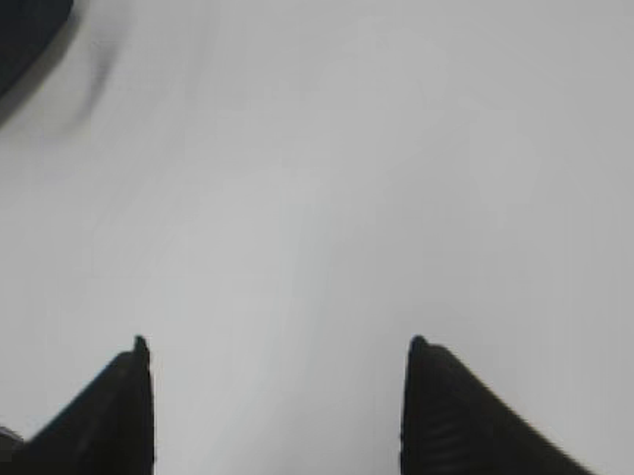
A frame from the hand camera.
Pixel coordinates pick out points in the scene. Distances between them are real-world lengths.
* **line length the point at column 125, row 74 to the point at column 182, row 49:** 4.8 cm
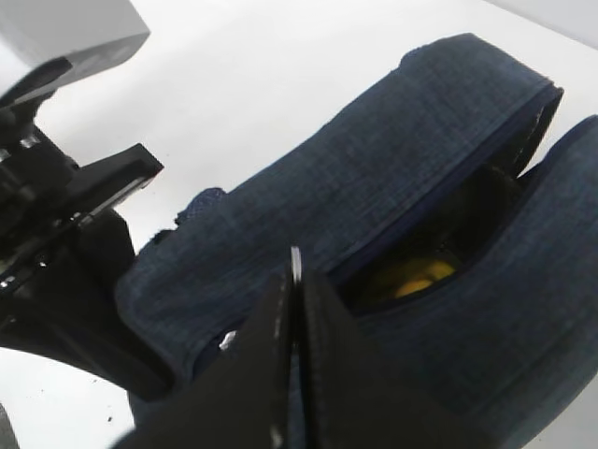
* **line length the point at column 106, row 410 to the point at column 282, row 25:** 43.8 cm
